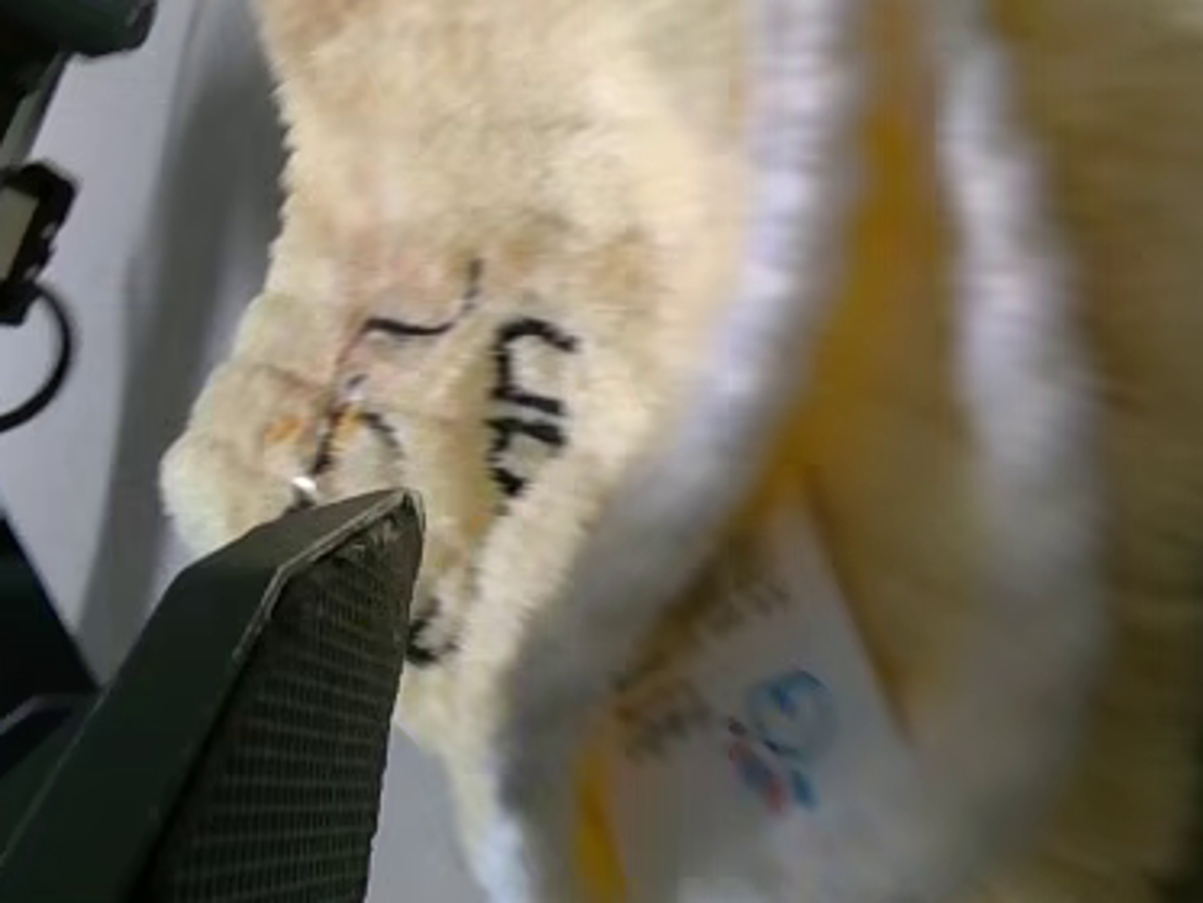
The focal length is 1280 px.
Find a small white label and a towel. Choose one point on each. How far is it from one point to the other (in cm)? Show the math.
Small white label: pixel (753, 727), depth ≈ 8.8 cm
Towel: pixel (862, 588), depth ≈ 8.6 cm
Offset across the image ≈ 1.2 cm
Depth offset = 8.8 - 8.6 = 0.2 cm
Distance = sqrt(offset across the image^2 + depth offset^2) = sqrt(1.2^2 + 0.2^2) = 1.2 cm
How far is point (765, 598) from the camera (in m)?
0.09
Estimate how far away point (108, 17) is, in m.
0.24
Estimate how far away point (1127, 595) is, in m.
0.08
